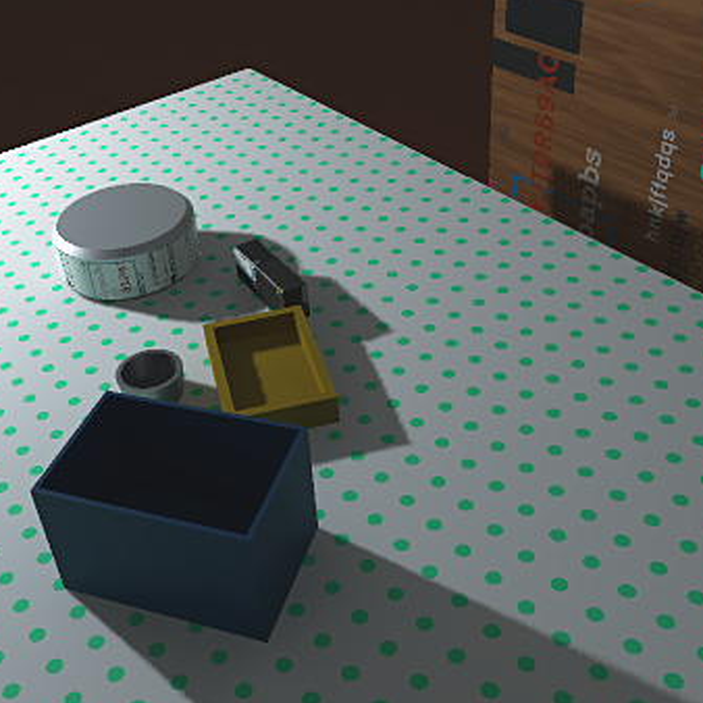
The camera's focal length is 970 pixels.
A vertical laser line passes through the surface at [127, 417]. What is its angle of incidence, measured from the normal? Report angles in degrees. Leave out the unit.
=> 90
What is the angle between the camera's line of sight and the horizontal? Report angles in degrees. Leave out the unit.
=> 38
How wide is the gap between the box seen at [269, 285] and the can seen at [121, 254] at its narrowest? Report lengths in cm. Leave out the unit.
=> 2.8
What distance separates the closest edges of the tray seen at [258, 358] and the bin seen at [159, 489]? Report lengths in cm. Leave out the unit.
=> 3.6
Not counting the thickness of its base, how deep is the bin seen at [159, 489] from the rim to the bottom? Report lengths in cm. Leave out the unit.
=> 5.4
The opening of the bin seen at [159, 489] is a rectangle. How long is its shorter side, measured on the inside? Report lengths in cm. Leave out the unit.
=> 5.5
